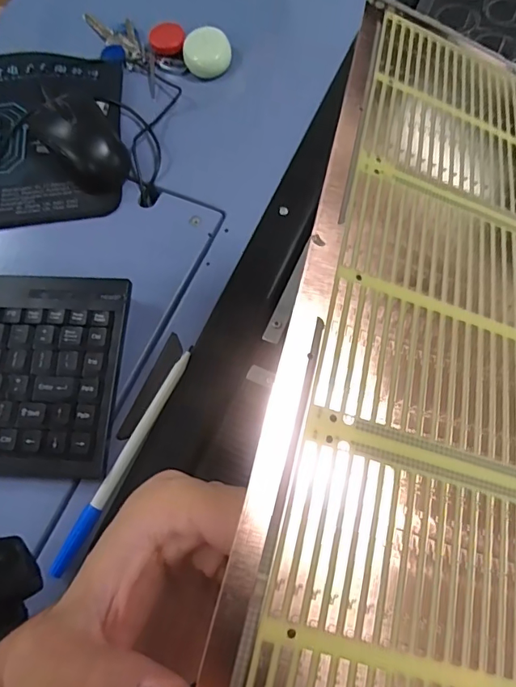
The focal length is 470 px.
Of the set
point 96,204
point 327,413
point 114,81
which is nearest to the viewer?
point 327,413

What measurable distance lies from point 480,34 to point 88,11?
0.415 metres

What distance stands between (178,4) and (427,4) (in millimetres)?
267

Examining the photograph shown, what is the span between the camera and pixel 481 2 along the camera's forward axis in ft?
1.583

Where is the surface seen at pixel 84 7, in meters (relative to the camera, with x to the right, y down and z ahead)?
(-0.191, -0.370, 0.523)

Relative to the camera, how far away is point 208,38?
0.493 m

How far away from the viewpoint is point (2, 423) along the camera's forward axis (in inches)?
12.91

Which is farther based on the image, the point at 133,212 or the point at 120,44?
the point at 120,44

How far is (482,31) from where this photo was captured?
1.548 ft

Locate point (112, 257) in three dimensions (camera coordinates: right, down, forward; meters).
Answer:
(-0.127, -0.076, 0.416)

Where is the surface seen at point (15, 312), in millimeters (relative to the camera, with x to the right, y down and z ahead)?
(-180, -23, 352)

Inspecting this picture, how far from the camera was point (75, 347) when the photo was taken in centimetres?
34.2

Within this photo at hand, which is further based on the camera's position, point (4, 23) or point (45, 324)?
point (4, 23)

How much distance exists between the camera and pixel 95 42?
513 millimetres

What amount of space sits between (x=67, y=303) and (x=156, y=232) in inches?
4.45

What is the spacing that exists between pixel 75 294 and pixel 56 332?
0.110 feet

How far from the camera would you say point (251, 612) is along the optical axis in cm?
10.5

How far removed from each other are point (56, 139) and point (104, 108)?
66 mm

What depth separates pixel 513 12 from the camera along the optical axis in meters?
0.476

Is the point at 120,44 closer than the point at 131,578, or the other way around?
the point at 131,578

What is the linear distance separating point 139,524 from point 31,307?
0.262 meters

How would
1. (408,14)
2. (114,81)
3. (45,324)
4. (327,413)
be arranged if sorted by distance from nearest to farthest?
(327,413) → (408,14) → (45,324) → (114,81)

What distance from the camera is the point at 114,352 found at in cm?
34.6
